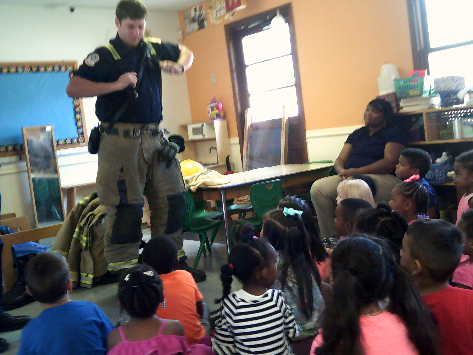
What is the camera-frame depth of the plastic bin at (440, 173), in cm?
355.5
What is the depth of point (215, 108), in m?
5.918
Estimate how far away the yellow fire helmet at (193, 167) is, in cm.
418.4
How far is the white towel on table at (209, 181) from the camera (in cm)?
345.1
